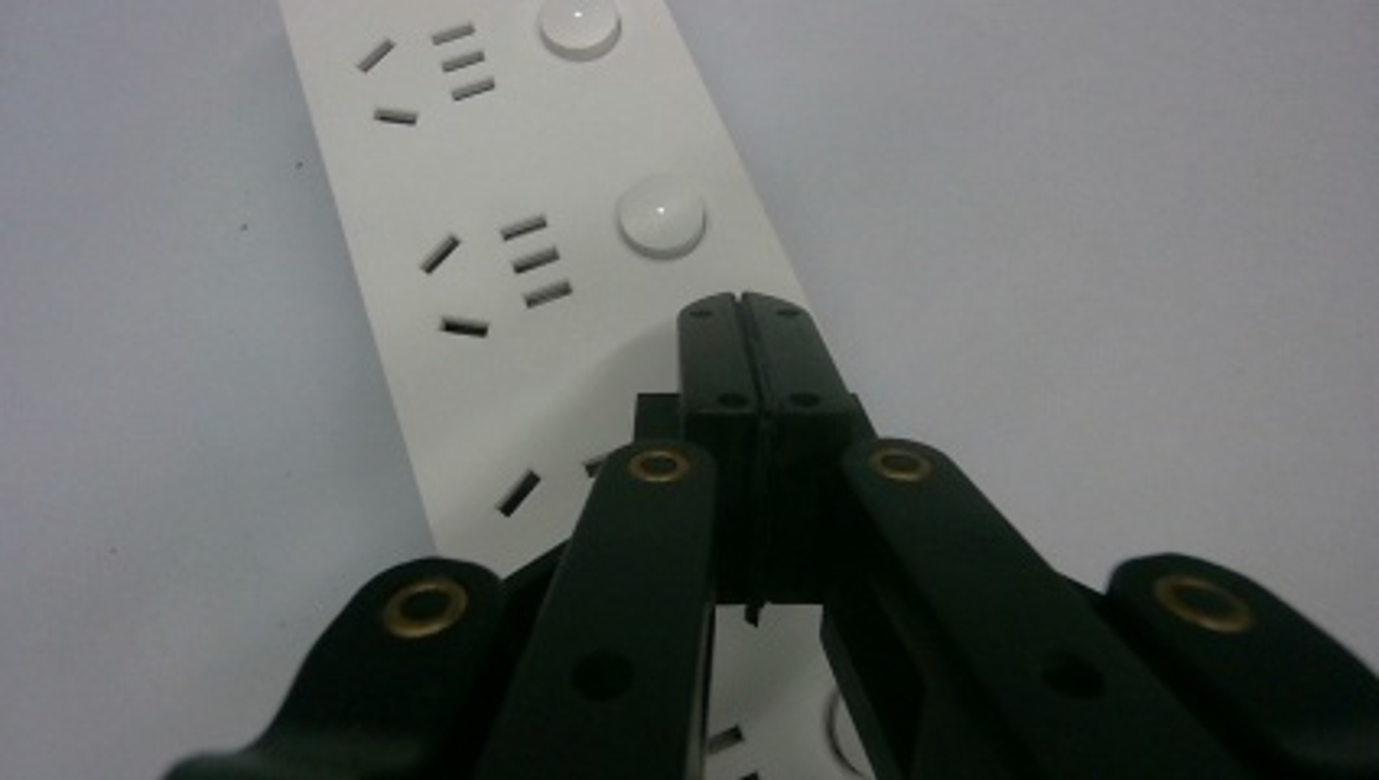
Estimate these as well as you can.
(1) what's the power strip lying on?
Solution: a plain pale grey surface
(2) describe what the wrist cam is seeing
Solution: A black two-finger gripper with its jaws closed is over a white power strip with round buttons, lying on a plain pale grey surface.
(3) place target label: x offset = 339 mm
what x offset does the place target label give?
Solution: 339 mm
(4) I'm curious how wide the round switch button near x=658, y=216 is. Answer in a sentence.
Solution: A gripper closing on the round switch button near x=658, y=216 needs an opening of about 1.5 cm.
